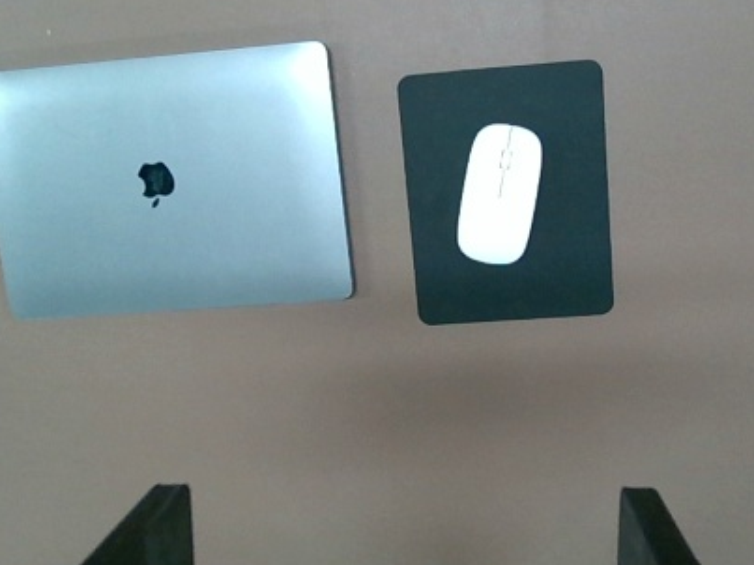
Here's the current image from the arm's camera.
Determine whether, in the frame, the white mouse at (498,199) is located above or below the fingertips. above
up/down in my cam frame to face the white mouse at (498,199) up
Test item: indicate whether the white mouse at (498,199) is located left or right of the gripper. right
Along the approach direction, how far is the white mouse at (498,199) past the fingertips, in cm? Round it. roughly 43 centimeters
